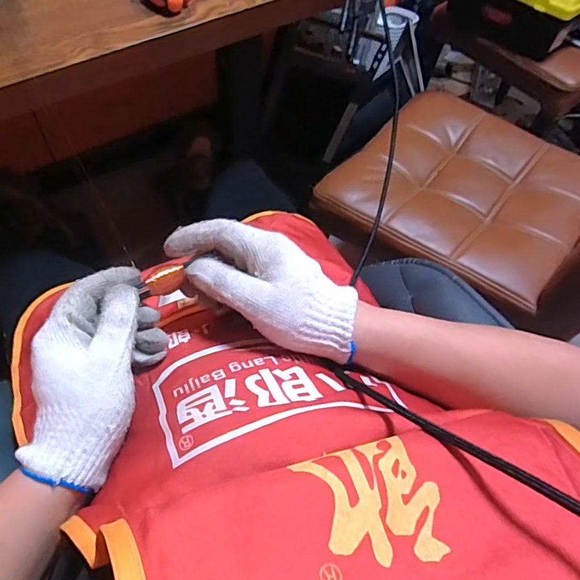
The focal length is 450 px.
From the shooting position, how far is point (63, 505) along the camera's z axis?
278mm

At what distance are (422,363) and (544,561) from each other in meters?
0.171

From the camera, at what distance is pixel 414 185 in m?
0.878

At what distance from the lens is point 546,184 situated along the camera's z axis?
907mm

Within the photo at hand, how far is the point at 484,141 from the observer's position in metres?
0.923

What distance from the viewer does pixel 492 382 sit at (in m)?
0.354

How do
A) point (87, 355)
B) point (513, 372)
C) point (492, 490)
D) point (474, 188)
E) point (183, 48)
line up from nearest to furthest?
point (492, 490) < point (87, 355) < point (513, 372) < point (474, 188) < point (183, 48)

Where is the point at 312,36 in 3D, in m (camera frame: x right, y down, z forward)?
(0.044, -0.607, 1.121)

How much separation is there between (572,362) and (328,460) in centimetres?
23.7

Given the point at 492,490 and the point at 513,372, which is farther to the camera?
the point at 513,372

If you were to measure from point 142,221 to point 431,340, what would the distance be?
3.505 feet

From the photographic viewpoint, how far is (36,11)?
0.538m

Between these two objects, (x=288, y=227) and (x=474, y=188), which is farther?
(x=474, y=188)

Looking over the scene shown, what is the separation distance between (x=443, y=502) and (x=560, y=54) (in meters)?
1.170

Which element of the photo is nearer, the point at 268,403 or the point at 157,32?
the point at 268,403

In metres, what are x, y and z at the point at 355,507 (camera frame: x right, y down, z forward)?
(0.029, 0.101, 0.209)

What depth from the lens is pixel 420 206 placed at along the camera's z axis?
865 millimetres

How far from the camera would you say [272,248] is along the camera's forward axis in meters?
0.339

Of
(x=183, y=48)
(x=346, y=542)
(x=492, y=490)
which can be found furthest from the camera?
(x=183, y=48)

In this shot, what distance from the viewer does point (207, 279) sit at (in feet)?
1.104

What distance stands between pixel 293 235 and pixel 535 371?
358 millimetres

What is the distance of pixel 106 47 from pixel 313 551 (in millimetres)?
565

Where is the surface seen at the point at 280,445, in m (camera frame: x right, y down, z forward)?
(-0.007, 0.092, 0.262)
